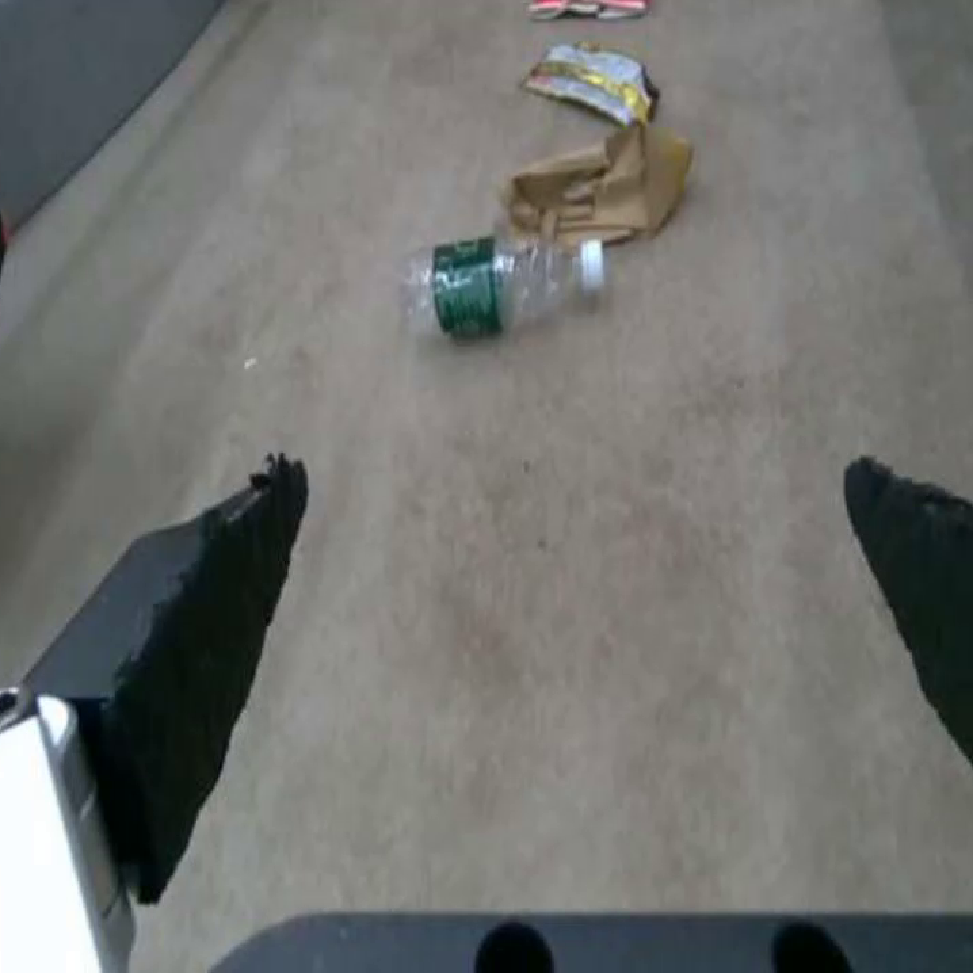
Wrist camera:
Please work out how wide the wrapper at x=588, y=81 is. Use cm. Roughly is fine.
7 cm

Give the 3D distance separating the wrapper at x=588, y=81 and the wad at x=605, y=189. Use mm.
211 mm

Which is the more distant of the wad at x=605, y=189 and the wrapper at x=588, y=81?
the wrapper

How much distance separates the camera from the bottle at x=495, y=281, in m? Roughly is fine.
0.55 m

